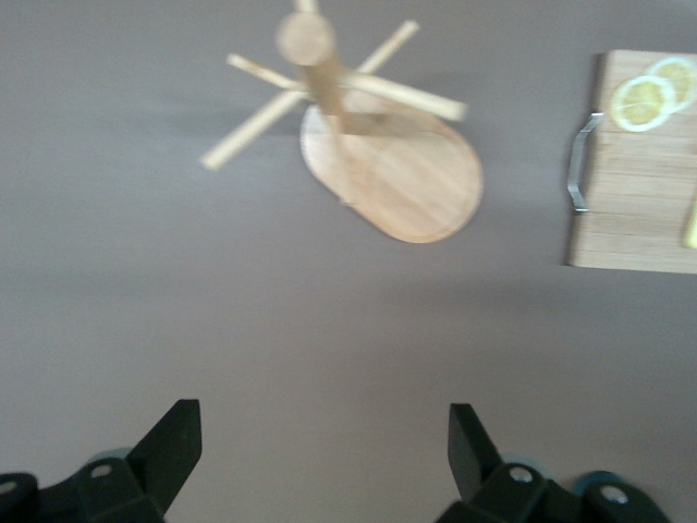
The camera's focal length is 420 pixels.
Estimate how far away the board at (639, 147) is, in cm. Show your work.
Real size ≈ 24.2 cm
Opposite edges: (632, 270), (645, 51)
Size in pixels = sqrt((645 - 632)^2 + (270 - 51)^2) = 219 px
Depth = focal length * real size / size in pixels = 420 * 24.2 / 219 = 46.4 cm
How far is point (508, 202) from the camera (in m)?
0.500
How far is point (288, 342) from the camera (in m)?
0.537
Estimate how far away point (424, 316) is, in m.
0.528
